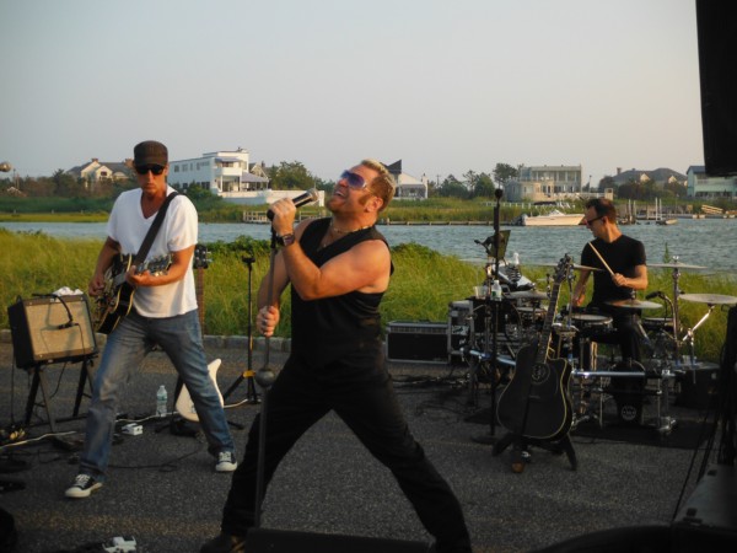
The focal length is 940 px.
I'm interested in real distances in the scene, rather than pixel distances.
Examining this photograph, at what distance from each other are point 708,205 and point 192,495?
6331 cm

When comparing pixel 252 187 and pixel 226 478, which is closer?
pixel 226 478

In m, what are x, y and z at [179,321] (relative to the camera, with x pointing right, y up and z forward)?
(-1.24, -0.29, 6.15)

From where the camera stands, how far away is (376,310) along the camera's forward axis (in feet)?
14.7

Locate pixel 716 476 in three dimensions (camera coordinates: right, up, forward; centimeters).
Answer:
(130, -74, 350)

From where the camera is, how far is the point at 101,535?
5160mm

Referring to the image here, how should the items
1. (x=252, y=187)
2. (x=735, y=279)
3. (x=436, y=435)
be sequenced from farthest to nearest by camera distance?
(x=252, y=187), (x=735, y=279), (x=436, y=435)

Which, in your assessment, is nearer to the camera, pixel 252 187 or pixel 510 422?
pixel 510 422

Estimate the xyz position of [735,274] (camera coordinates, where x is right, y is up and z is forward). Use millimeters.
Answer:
(6519, 33, 16688)

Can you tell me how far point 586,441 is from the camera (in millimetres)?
7578

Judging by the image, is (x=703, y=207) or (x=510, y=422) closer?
(x=510, y=422)

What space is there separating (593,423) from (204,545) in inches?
178

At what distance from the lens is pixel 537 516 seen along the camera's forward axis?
561 centimetres

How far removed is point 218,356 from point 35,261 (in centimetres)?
948

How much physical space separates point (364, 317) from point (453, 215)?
202 ft

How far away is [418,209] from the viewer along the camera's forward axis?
2579 inches

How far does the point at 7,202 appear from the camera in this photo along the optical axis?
43750mm

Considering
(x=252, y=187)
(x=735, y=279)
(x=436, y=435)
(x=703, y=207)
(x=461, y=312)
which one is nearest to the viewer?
(x=436, y=435)

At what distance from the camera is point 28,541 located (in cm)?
505

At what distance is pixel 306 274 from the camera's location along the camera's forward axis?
403cm

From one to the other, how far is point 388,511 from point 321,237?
2.04 metres

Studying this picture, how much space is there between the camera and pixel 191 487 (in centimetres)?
612

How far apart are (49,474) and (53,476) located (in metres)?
0.05
